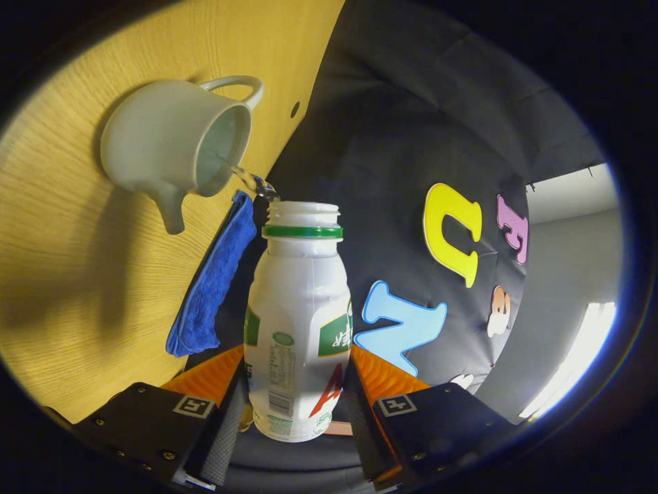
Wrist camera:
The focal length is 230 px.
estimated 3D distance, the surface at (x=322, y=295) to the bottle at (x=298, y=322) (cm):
1.6
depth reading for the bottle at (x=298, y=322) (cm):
8.2
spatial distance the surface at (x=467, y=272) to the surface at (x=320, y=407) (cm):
68.0
